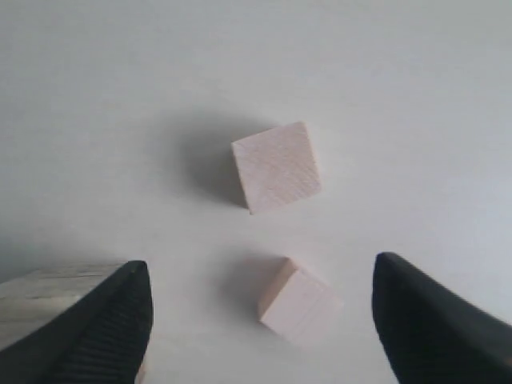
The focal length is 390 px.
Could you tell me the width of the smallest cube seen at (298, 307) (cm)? 4.9 centimeters
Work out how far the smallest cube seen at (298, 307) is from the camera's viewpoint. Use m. 0.254 meters
